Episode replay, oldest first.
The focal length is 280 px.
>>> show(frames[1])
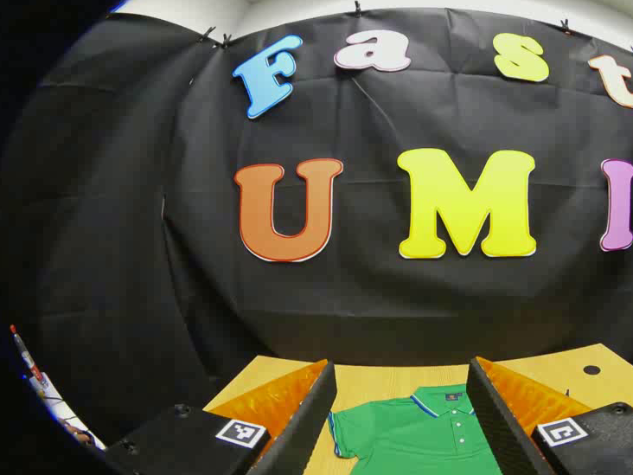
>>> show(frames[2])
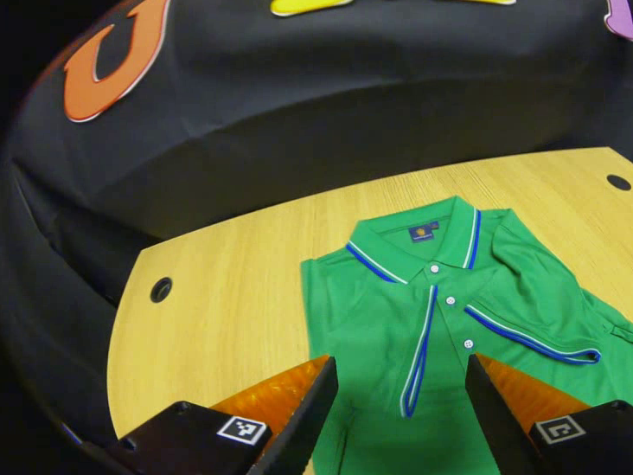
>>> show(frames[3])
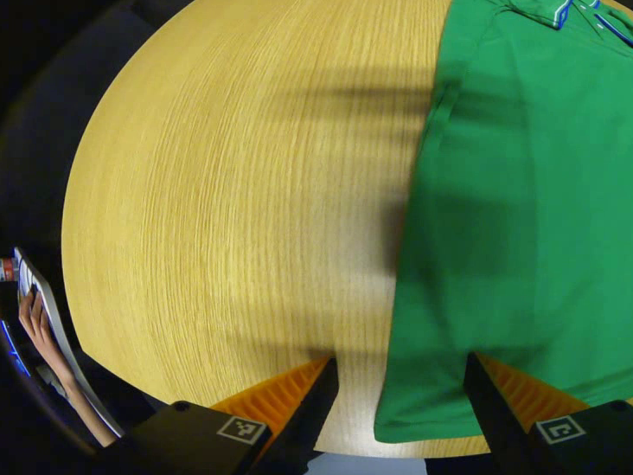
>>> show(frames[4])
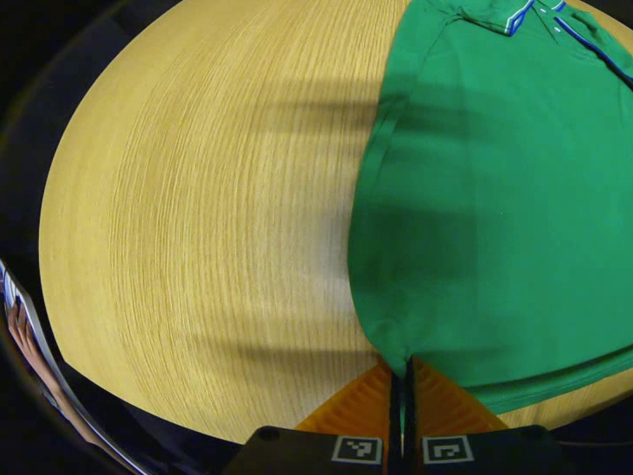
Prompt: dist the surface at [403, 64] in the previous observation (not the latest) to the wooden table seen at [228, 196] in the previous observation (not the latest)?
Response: 12.3 centimeters

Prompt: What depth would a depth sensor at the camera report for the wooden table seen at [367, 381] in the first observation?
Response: 58.2 centimeters

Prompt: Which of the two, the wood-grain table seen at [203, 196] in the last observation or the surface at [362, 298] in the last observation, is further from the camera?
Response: the wood-grain table seen at [203, 196] in the last observation

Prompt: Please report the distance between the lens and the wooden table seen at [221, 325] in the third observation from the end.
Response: 33.3 centimeters

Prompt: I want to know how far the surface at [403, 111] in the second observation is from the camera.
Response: 36.2 centimeters

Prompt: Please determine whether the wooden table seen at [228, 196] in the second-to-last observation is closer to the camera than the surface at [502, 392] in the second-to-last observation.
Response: no

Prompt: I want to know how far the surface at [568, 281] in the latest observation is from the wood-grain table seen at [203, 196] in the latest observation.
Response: 24.7 centimeters

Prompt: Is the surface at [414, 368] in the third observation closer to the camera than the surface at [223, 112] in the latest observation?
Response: yes

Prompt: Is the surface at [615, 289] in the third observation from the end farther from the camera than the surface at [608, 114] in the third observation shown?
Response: yes

